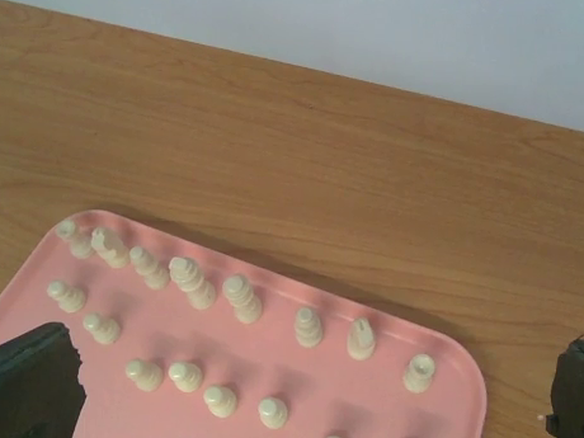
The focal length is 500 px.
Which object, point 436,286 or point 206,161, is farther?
point 206,161

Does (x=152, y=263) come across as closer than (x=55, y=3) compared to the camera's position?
Yes

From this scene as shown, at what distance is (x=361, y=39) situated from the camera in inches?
15.07

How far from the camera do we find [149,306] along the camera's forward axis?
1.098 ft

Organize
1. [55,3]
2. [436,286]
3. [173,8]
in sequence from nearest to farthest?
[436,286]
[173,8]
[55,3]

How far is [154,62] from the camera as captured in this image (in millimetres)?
455

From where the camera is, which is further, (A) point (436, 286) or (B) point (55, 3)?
(B) point (55, 3)

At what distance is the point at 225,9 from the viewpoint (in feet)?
1.357

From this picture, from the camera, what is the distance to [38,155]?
413 mm

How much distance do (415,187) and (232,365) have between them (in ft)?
0.578

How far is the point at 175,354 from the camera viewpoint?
1.042 ft

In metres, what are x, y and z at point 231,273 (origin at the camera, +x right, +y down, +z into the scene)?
(-0.040, 0.036, 0.337)

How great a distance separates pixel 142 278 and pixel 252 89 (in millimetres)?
185

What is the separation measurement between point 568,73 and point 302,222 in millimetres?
214

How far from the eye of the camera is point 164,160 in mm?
398

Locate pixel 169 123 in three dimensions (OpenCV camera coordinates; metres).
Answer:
(-0.102, -0.080, 0.417)

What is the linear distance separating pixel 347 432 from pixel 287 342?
6.2cm

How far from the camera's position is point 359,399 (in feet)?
0.960

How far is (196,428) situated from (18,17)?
1.497 ft

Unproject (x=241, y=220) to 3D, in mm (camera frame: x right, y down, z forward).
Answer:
(-36, 1, 363)

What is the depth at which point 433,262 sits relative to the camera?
331mm

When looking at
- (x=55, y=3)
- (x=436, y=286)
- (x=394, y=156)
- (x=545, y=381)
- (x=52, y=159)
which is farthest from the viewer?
(x=55, y=3)

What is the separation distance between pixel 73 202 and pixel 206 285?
143mm
